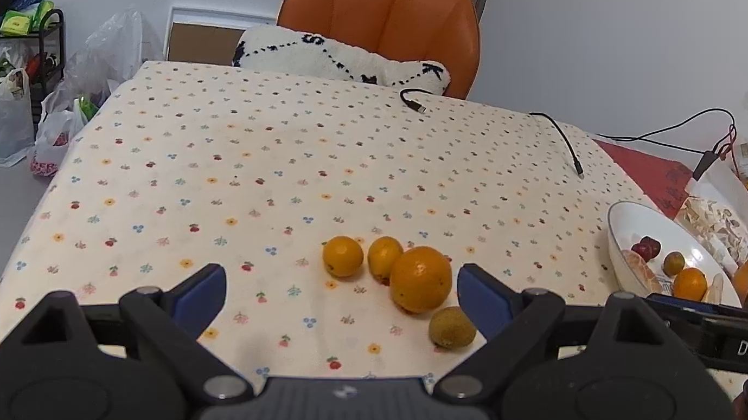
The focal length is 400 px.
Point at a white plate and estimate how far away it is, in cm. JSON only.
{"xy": [630, 221], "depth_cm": 35.6}
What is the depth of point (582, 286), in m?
0.29
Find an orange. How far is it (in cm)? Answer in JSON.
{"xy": [422, 279], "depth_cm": 22.3}
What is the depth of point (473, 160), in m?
0.43
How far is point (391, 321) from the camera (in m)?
0.23
